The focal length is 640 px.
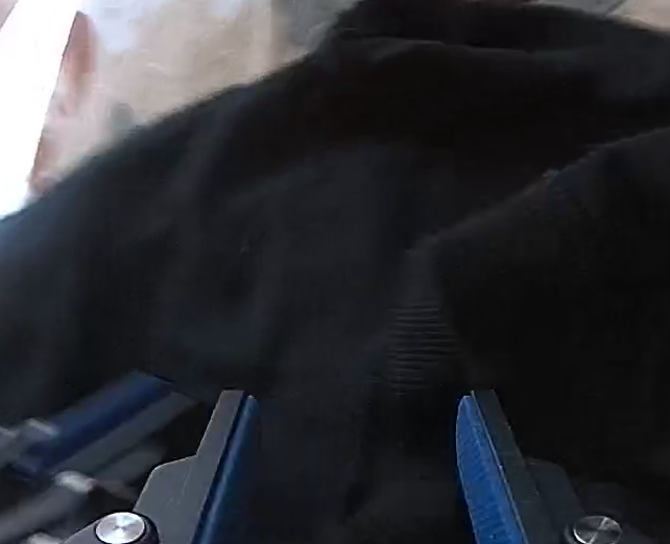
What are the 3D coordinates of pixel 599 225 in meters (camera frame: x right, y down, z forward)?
(0.050, -0.009, 0.113)

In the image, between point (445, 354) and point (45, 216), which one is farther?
point (45, 216)

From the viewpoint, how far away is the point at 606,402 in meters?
0.120

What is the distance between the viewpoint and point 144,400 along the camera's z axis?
199 mm

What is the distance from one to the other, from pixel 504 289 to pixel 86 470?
0.123m

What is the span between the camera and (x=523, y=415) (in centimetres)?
12.6

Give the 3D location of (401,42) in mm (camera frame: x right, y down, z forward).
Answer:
(17, -61, 162)

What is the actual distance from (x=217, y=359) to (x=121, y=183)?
0.274ft

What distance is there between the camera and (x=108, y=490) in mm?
159

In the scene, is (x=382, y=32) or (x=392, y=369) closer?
(x=392, y=369)

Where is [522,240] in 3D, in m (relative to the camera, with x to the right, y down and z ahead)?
(0.036, -0.006, 0.119)

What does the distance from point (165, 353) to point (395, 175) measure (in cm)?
10.5

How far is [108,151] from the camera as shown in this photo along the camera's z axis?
0.809 ft

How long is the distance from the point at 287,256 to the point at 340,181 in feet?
0.095

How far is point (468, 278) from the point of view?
0.125m

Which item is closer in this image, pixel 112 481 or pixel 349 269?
pixel 112 481

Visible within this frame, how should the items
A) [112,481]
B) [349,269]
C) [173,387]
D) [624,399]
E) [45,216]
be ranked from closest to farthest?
[624,399] → [112,481] → [349,269] → [173,387] → [45,216]

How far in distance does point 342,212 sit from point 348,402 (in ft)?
0.184

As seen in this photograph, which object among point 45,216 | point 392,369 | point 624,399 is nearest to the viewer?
point 624,399

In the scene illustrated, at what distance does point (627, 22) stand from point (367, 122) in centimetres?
8.2

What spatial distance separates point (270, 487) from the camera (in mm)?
190

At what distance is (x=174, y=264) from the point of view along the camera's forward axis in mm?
224

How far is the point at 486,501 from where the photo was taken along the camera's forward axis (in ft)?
0.299
